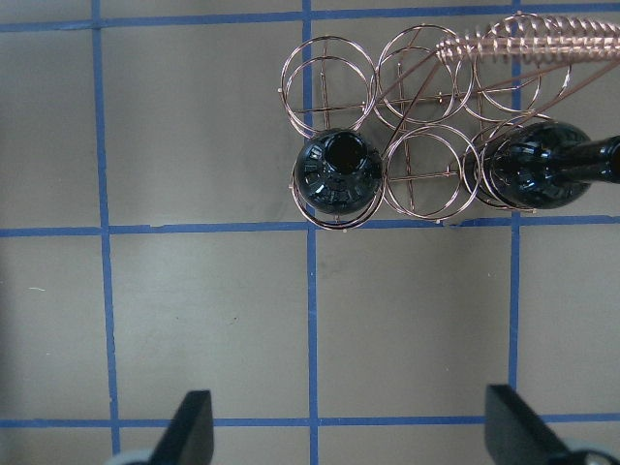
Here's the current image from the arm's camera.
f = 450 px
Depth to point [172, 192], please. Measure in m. That's 0.528 m.
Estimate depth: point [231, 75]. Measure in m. Maybe 0.516 m.
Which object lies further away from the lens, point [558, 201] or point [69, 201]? I'd go with point [69, 201].
